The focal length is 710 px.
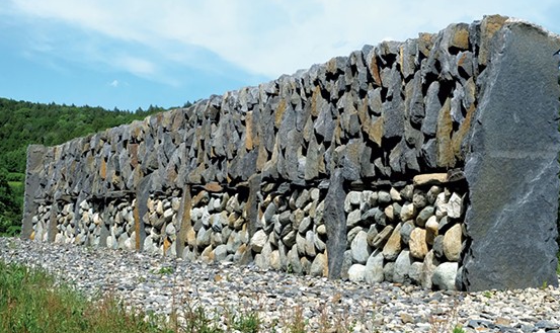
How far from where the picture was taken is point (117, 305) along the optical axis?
19.1 ft

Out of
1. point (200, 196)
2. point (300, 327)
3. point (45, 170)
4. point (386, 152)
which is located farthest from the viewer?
point (45, 170)

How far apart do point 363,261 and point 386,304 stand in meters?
2.05

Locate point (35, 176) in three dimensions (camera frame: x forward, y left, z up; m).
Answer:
(21.98, 7.56, -0.31)

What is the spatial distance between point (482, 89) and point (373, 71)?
6.15 feet

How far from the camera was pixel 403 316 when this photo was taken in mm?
5369

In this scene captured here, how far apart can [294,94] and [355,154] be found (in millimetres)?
1894

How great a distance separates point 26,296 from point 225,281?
91.1 inches

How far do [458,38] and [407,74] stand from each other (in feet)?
2.81

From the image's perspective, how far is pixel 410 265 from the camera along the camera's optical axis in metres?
7.35

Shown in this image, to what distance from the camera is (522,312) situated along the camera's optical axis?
17.9 ft

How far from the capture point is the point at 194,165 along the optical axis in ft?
41.0

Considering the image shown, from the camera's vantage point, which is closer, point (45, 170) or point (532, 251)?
point (532, 251)

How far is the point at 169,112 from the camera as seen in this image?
13843 mm

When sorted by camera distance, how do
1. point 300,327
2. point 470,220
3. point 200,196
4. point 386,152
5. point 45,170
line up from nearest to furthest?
point 300,327 < point 470,220 < point 386,152 < point 200,196 < point 45,170

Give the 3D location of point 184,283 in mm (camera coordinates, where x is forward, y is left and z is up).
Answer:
(7683, 1031, -1273)

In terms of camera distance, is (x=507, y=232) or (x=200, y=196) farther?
(x=200, y=196)

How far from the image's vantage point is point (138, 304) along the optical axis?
6.26m

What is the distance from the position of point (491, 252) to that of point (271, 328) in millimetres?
2503

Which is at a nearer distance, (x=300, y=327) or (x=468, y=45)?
(x=300, y=327)

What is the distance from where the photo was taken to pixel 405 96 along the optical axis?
25.4 feet

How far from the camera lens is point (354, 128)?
27.8 ft

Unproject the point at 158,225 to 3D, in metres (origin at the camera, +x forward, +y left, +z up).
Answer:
(13.48, 2.31, -1.12)
